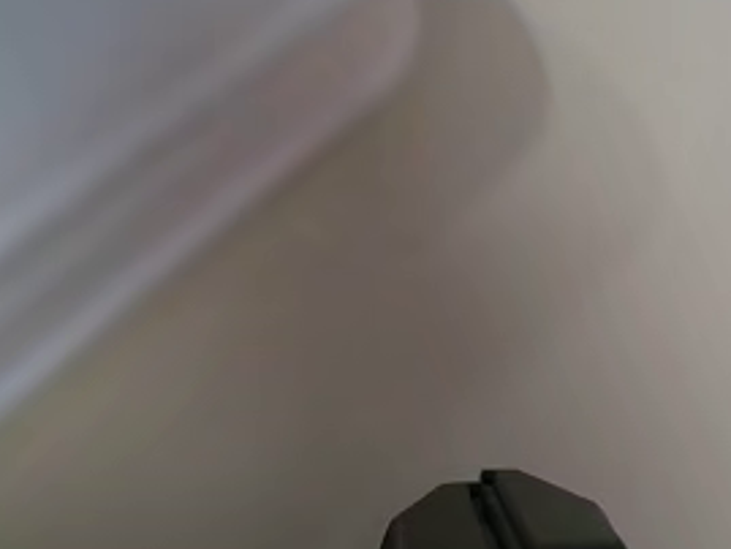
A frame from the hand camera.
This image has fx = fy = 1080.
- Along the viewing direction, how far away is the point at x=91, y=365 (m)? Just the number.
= 0.102
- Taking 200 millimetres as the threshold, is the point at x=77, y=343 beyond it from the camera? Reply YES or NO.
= NO
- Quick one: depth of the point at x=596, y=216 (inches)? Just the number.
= 4.8
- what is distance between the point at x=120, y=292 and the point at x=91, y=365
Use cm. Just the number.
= 0.8
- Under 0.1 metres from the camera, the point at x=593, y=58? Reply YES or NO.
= NO
